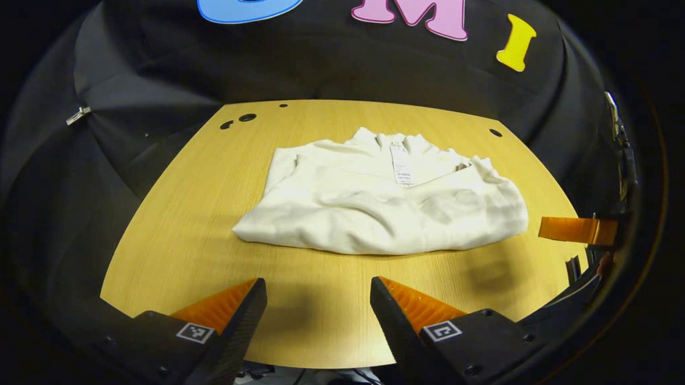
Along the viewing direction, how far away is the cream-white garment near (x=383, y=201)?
roughly 0.318 m
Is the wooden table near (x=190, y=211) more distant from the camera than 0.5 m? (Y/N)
N
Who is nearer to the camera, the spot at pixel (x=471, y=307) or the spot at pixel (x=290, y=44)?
the spot at pixel (x=471, y=307)
